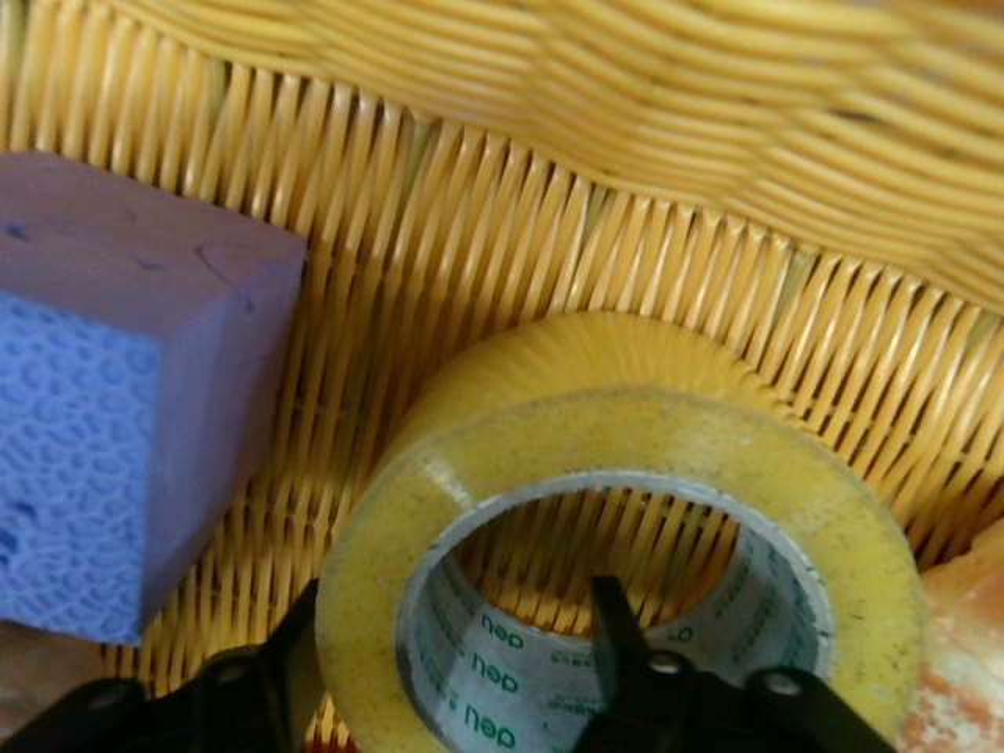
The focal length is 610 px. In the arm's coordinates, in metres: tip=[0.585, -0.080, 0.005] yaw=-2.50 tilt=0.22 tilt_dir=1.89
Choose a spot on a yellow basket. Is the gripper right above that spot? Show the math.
Yellow basket: at (769, 176)
Spot straight below the gripper: (465, 599)
Gap right in the picture ≈ 0.061 m
Gap up in the picture ≈ 0.108 m
Picture right, in the arm's axes = (cos(yaw), sin(yaw)) = (cos(-2.50), sin(-2.50)) = (-0.801, -0.598)
Picture up, in the arm's axes = (-sin(yaw), cos(yaw)) = (0.598, -0.801)
Move = gap right × picture right + gap up × picture up = 0.061 × (-0.801, -0.598) + 0.108 × (0.598, -0.801) = (0.016, -0.123) m
New position = tip + move = (0.585, -0.080) + (0.016, -0.123) = (0.601, -0.203) m
Length of the move = √(0.016² + (-0.123)²) = 0.124 m
Lined up (within 0.02 m)? 0.124 ≥ 0.02, so no
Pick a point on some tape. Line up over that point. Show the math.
Tape: at (570, 403)
Spot straight below the gripper: (465, 599)
Gap right in the picture ≈ 0.025 m
Gap up in the picture ≈ 0.075 m
Picture right, in the arm's axes = (cos(yaw), sin(yaw)) = (cos(-2.50), sin(-2.50)) = (-0.801, -0.598)
Picture up, in the arm's axes = (-sin(yaw), cos(yaw)) = (0.598, -0.801)
Move = gap right × picture right + gap up × picture up = 0.025 × (-0.801, -0.598) + 0.075 × (0.598, -0.801) = (0.025, -0.075) m
New position = tip + move = (0.585, -0.080) + (0.025, -0.075) = (0.610, -0.155) m
Length of the move = √(0.025² + (-0.075)²) = 0.079 m
Lined up before the move (within 0.02 m)? 0.079 ≥ 0.02, so no
